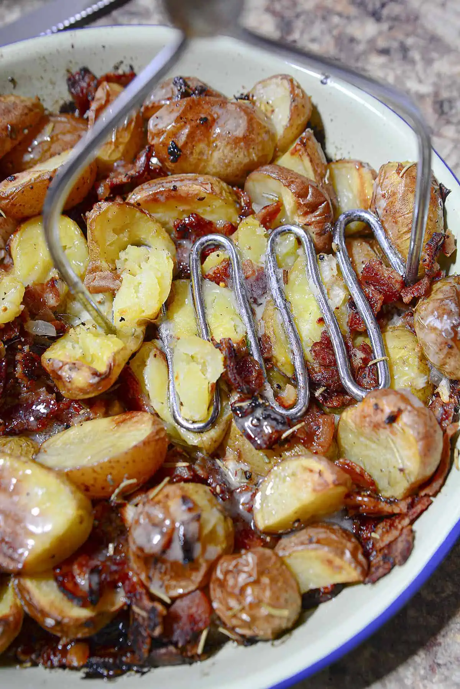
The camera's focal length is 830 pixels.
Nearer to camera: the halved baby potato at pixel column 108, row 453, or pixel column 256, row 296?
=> The halved baby potato at pixel column 108, row 453
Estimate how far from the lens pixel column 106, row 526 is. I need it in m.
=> 0.275 m
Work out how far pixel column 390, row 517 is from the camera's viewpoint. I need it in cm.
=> 27.9 cm
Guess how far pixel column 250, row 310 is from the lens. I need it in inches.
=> 12.1 in
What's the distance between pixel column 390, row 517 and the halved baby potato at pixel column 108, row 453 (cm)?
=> 9.7 cm
